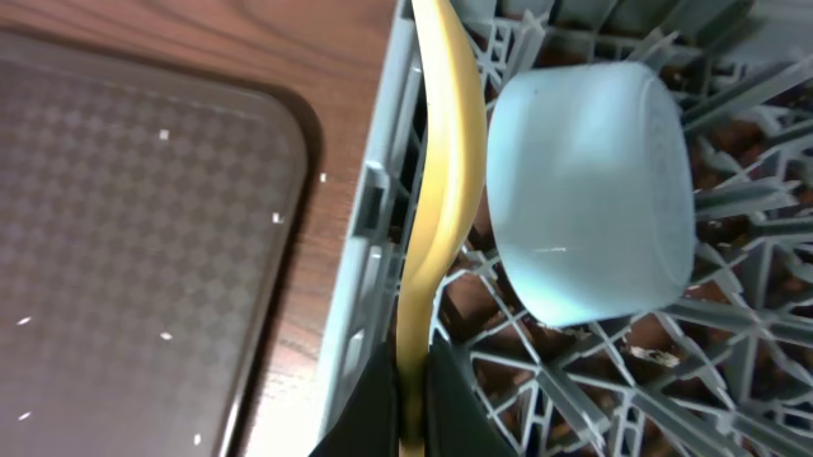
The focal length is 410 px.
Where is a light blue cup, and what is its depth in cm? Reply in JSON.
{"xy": [591, 207], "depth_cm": 14.3}
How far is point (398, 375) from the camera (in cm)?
8.2
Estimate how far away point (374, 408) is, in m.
0.064
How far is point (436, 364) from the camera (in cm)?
8.0
